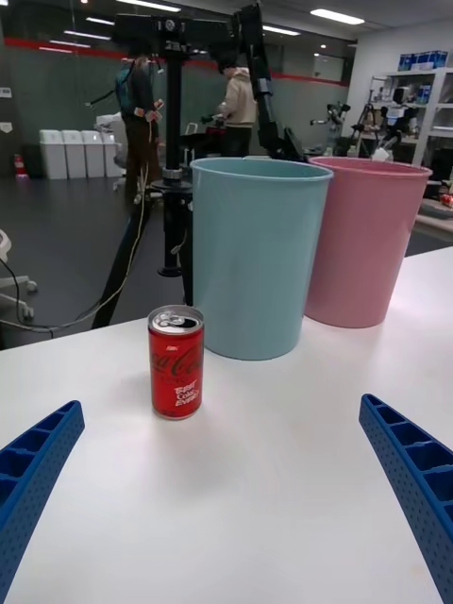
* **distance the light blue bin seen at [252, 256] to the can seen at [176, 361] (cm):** 14
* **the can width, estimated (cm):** 5
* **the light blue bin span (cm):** 27
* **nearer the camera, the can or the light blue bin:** can
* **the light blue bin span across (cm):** 14
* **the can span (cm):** 11
